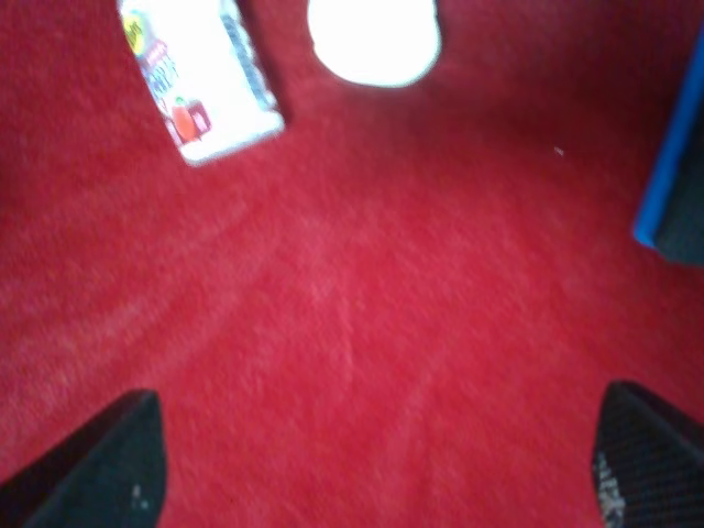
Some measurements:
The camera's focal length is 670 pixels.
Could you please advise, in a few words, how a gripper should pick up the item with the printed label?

Grip gently across its narrower sides.

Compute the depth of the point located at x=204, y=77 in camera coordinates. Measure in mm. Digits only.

232

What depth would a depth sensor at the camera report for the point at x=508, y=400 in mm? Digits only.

303

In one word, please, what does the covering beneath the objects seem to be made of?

Fabric

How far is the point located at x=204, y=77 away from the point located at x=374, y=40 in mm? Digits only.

61

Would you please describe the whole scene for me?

A red, soft-looking surface fills most of the view, with a pale item bearing a colourful printed label and a rounded white object near the top edge. Part of a dark object with a blue edge is visible at the right. Two dark gripper fingers show in the bottom corners, with nothing held between them.

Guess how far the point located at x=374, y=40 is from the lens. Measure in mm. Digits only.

238

